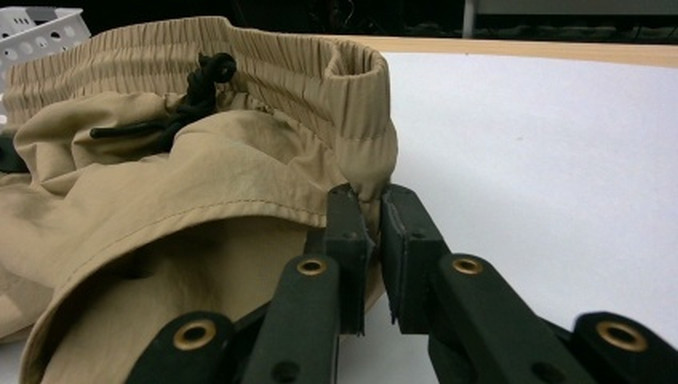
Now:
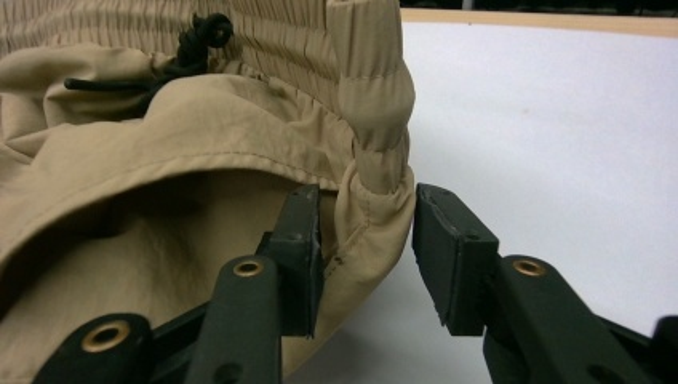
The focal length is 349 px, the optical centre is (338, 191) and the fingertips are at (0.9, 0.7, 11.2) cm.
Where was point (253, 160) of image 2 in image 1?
[261, 207]
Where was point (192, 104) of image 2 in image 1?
[208, 157]
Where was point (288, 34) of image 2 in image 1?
[287, 77]
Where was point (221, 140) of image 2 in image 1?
[233, 189]
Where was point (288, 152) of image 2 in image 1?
[292, 195]
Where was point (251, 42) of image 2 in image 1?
[254, 79]
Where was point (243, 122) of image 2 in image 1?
[252, 170]
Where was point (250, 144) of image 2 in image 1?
[258, 191]
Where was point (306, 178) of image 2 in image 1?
[308, 218]
